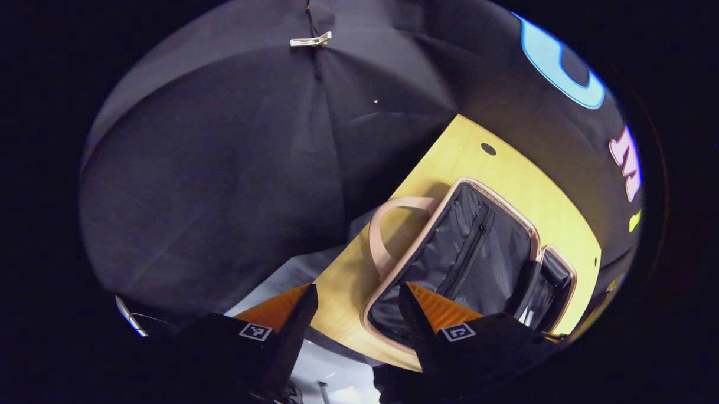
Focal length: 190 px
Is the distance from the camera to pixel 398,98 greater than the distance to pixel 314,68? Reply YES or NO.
YES
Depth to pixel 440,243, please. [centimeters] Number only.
23.9
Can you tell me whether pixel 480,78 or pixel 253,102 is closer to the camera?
pixel 253,102
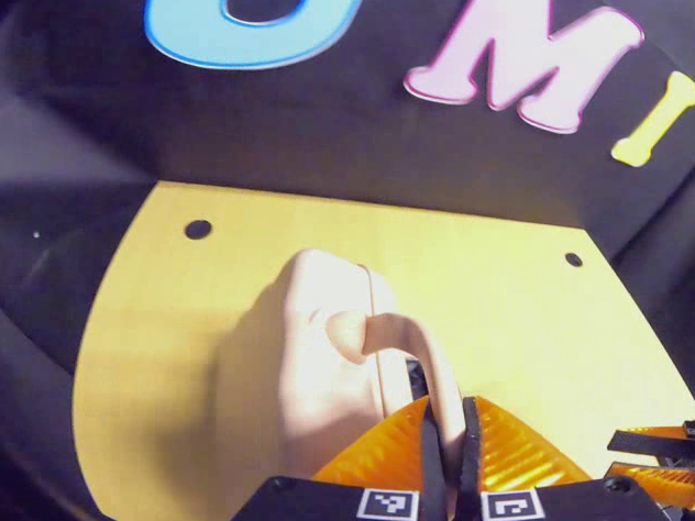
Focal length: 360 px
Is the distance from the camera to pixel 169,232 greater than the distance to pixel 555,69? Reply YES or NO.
YES
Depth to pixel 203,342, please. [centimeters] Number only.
46.9
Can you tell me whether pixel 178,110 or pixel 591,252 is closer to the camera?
pixel 178,110
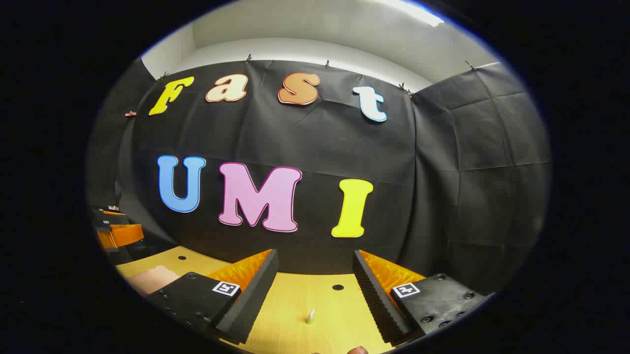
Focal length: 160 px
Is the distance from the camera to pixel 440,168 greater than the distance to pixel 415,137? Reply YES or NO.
NO
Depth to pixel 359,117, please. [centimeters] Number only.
70.7
